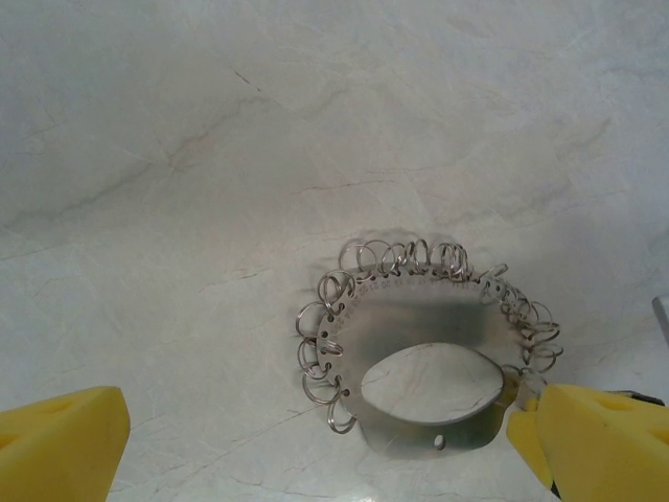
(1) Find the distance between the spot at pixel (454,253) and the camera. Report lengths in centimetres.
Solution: 28 cm.
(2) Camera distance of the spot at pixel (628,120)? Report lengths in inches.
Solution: Close to 16 in.
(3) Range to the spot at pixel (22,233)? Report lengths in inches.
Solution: 7 in from the camera.
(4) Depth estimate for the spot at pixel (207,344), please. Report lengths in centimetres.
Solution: Around 21 cm.
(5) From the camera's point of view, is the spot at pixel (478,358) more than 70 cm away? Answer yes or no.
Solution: No.
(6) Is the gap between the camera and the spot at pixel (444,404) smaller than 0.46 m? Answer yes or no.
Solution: Yes.
